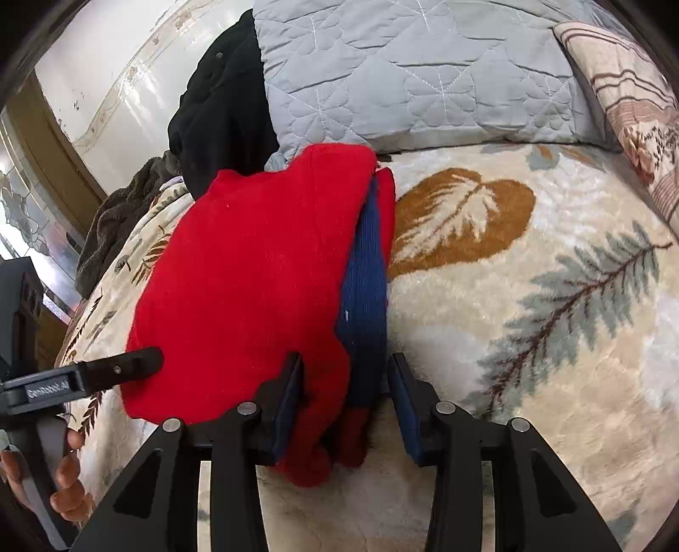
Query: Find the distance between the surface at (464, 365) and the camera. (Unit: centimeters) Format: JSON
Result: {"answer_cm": 11.1}
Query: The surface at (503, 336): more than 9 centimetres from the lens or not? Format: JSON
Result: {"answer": true}
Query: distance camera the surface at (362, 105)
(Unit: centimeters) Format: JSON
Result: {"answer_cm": 22.9}
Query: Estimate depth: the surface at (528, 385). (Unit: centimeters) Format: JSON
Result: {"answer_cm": 9.8}
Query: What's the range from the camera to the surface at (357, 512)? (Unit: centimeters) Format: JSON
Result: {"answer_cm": 8.5}
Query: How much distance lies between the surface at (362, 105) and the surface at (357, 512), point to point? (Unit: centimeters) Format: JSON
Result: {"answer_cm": 33.1}
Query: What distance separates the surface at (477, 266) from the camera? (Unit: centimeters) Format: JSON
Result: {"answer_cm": 14.7}
